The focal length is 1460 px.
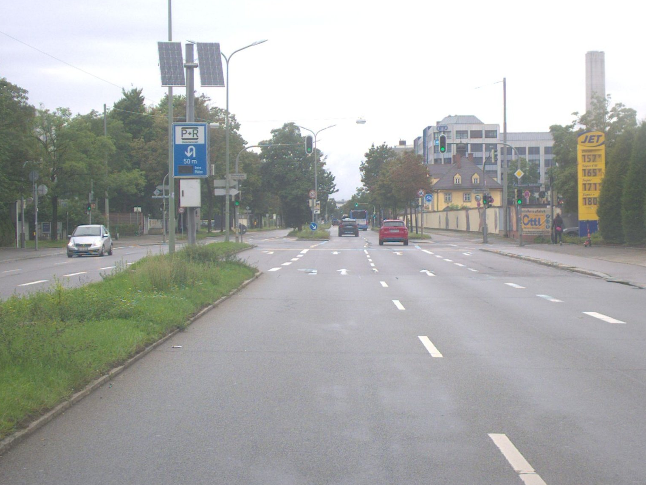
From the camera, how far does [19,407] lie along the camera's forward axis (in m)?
10.1

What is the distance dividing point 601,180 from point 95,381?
66.9m

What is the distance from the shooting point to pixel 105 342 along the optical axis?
14825 mm

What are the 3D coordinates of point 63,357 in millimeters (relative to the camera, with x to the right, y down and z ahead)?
(-2200, 970, 12348)

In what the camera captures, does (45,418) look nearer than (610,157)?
Yes

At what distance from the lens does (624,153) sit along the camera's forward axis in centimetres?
7954

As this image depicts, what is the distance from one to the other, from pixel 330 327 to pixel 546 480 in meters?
12.5

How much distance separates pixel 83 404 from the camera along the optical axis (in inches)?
456

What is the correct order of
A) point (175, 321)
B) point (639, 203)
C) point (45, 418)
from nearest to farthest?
point (45, 418) → point (175, 321) → point (639, 203)

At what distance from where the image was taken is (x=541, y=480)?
8.64 m

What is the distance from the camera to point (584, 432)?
35.3 ft

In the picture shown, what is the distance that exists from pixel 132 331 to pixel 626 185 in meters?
54.4

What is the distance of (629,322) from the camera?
2371 centimetres

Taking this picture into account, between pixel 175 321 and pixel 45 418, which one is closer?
pixel 45 418

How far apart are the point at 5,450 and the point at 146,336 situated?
22.0ft

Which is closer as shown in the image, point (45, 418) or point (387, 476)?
point (387, 476)

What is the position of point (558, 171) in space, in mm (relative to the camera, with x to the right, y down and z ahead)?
(12943, -3862, 79848)

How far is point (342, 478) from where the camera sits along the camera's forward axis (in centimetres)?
860

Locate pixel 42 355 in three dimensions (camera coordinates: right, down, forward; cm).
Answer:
(-238, 95, 1235)

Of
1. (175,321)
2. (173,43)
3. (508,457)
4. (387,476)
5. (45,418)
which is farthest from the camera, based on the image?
(173,43)

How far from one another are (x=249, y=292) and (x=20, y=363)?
18.4m

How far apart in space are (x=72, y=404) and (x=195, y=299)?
38.2 feet

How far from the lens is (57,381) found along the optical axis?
11.7 m
